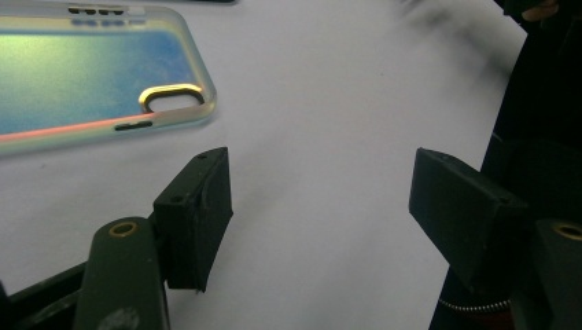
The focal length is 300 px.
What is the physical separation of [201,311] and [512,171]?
289 millimetres

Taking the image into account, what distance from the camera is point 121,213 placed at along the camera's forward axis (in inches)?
4.87

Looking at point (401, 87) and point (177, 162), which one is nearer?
point (177, 162)

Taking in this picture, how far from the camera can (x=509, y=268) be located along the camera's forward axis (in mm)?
71

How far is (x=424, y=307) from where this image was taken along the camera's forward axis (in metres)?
0.165

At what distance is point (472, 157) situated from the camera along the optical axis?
25.2 centimetres

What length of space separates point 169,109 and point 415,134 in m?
0.178

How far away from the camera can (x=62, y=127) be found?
0.422 feet

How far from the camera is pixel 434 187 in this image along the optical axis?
0.091 meters

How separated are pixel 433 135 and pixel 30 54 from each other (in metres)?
0.259

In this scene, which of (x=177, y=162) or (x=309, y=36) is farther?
(x=309, y=36)

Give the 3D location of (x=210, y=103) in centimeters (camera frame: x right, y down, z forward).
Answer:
(-4.5, -3.4, 16.5)

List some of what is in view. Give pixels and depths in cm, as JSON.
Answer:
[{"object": "iridescent case", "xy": [89, 76], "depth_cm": 14.4}]

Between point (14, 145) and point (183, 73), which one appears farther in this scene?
point (183, 73)

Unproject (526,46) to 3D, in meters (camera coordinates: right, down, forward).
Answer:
(0.332, -0.168, 0.417)

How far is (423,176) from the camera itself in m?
0.096

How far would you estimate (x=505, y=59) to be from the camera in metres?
0.379

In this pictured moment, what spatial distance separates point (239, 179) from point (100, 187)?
0.061 m
